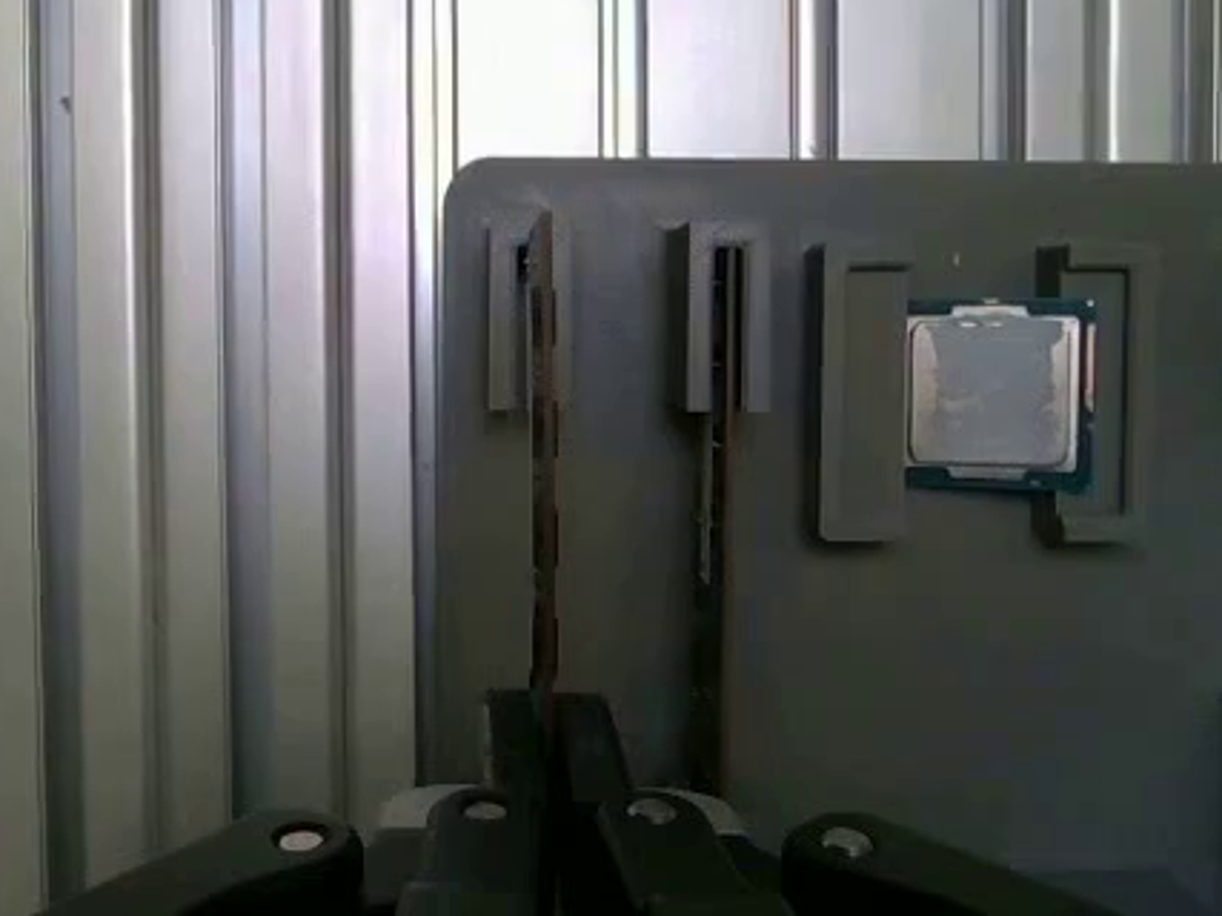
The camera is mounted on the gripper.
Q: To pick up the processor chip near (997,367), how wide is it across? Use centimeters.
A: 3.3 cm
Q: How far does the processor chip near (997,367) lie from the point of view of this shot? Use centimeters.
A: 21.6 cm
